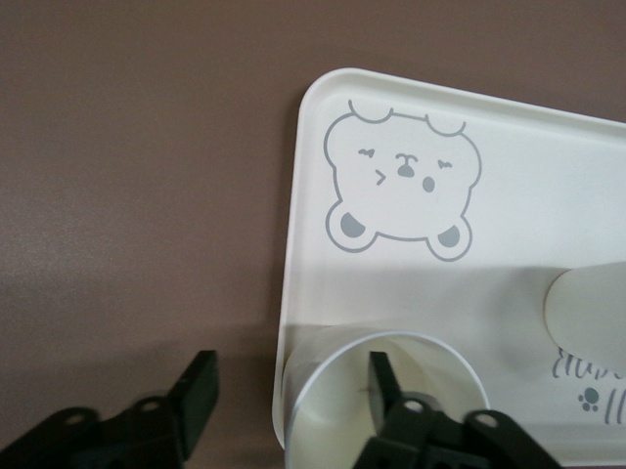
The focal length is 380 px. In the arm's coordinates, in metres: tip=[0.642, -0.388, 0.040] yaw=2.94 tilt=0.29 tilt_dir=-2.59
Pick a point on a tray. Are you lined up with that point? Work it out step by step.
Tray: at (444, 202)
Going straight down, the gripper lands at: (292, 382)
Error right in the image ≈ 0.101 m
Error up in the image ≈ 0.091 m
Image right, in the arm's axes = (cos(yaw), sin(yaw)) = (cos(2.94), sin(2.94)) = (-0.980, 0.200)
Image up, in the arm's axes = (-sin(yaw), cos(yaw)) = (-0.200, -0.980)
Move = error right * image right + error up * image up = 0.101 * (-0.980, 0.200) + 0.091 * (-0.200, -0.980) = (-0.117, -0.069) m
New position = tip + move = (0.642, -0.388) + (-0.117, -0.069) = (0.525, -0.457) m
Length of the move = sqrt((-0.117)^2 + (-0.069)^2) = 0.136 m
Lined up (within 0.02 m)? 0.136 >= 0.02, so no
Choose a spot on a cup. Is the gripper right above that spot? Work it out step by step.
Cup: at (327, 417)
Going straight down, the gripper lands at: (292, 382)
Error right in the image ≈ 0.025 m
Error up in the image ≈ -0.031 m
Image right, in the arm's axes = (cos(yaw), sin(yaw)) = (cos(2.94), sin(2.94)) = (-0.980, 0.200)
Image up, in the arm's axes = (-sin(yaw), cos(yaw)) = (-0.200, -0.980)
Move = error right * image right + error up * image up = 0.025 * (-0.980, 0.200) + (-0.031) * (-0.200, -0.980) = (-0.018, 0.035) m
New position = tip + move = (0.642, -0.388) + (-0.018, 0.035) = (0.624, -0.353) m
Length of the move = sqrt((-0.018)^2 + 0.035^2) = 0.039 m
Lined up (within 0.02 m)? 0.039 >= 0.02, so no
